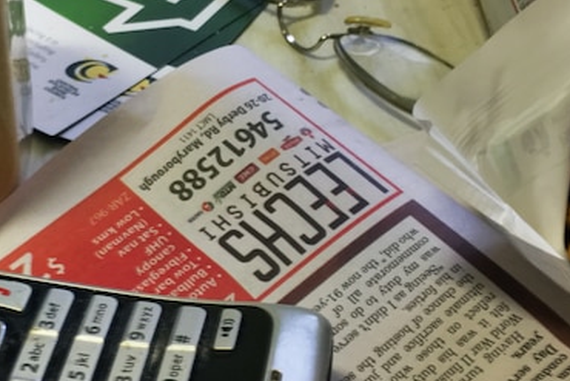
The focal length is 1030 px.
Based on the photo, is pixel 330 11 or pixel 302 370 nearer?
pixel 302 370

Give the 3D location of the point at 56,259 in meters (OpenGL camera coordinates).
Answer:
(-0.07, -0.02, -0.32)

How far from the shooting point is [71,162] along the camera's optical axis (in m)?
0.35

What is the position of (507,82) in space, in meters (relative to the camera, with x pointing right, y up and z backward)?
(0.07, 0.04, -0.34)

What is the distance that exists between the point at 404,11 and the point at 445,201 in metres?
0.13

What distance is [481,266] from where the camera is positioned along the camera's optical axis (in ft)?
1.10

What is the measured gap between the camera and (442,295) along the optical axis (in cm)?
32

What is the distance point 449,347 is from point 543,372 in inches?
1.0

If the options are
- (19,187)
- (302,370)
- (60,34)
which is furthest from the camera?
(60,34)

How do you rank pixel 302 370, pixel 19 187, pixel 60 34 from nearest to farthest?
pixel 302 370, pixel 19 187, pixel 60 34

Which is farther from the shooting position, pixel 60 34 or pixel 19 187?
pixel 60 34

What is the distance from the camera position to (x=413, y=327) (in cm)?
31

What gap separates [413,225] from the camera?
0.34 metres

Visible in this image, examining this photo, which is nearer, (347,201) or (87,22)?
(347,201)

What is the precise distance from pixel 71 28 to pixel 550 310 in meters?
0.23

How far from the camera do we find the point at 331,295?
32 centimetres

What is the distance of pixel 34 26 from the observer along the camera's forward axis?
1.40 ft

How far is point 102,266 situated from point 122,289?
14 mm

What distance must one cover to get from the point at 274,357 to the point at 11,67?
0.12m

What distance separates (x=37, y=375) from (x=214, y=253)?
0.08 m

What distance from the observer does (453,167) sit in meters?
0.33

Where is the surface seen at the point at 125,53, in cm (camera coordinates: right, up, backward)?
(-7, 6, -42)

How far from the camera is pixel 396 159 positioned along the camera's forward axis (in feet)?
1.20
